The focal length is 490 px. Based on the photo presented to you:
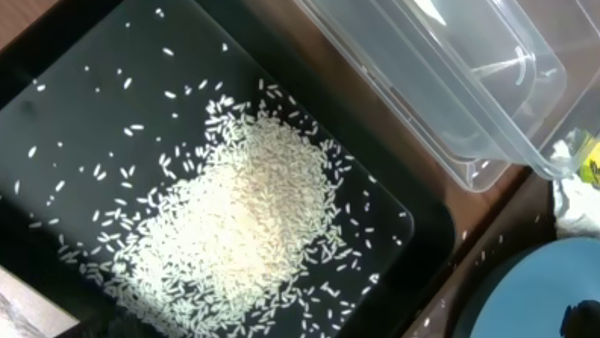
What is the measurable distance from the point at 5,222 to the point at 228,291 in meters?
0.131

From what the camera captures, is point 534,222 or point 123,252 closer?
point 123,252

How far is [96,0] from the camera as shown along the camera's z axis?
0.960 ft

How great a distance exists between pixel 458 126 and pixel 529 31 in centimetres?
12.3

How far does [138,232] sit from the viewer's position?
12.05 inches

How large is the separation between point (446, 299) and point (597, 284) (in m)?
0.135

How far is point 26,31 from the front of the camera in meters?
0.286

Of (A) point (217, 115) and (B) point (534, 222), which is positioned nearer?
(A) point (217, 115)

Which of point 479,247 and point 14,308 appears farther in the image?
point 479,247

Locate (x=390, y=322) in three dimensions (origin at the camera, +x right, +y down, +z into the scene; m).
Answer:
(0.064, 0.108, 0.345)

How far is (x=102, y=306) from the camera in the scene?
300 millimetres

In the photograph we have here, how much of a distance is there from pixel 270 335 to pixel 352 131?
0.483 ft

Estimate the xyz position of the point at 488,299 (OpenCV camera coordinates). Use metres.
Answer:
(0.135, 0.093, 0.342)

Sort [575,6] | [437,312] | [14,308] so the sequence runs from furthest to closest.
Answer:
[437,312] → [575,6] → [14,308]

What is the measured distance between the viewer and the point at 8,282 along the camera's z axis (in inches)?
11.45

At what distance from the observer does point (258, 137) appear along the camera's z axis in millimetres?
325

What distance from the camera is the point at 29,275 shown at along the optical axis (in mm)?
284

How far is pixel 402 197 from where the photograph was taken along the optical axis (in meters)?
0.353

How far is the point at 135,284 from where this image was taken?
30.6 centimetres

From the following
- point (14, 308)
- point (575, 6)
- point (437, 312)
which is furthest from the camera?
point (437, 312)

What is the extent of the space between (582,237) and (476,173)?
10.5 centimetres

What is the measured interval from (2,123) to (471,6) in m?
0.324

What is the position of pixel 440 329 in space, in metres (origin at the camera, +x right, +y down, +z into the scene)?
(0.106, 0.121, 0.364)
